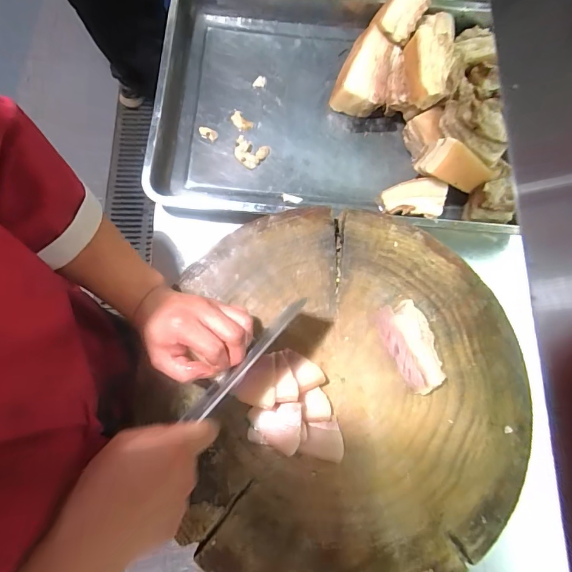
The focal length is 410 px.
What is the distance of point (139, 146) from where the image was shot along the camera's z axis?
5.284ft

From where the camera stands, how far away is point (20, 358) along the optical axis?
0.965ft

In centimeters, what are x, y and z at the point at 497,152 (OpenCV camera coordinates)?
(30.5, -19.3, 58.7)

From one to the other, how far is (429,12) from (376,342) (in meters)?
0.541

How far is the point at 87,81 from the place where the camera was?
1776mm

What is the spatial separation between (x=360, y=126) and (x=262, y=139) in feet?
0.532

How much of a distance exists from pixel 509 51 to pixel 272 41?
1.164 metres

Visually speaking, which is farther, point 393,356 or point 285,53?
point 285,53

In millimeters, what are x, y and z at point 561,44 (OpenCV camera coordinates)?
(926, -811, 1365)

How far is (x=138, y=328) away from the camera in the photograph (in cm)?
41.6

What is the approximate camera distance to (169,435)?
1.089 ft

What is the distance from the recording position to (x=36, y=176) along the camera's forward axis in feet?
1.112

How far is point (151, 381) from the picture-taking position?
47.2 cm

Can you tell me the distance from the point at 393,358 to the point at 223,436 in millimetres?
222

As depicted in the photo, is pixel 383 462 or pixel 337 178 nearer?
pixel 383 462

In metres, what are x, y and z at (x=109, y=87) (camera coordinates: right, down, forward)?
(-0.769, -0.864, 1.771)

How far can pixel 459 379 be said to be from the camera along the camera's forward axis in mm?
492

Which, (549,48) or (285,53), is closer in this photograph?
(285,53)

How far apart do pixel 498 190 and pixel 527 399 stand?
0.961ft

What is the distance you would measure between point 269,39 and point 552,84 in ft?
4.423

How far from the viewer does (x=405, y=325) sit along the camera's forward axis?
472 mm

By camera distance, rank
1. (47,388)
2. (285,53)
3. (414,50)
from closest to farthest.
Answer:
1. (47,388)
2. (414,50)
3. (285,53)

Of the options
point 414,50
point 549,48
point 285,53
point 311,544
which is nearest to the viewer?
point 311,544
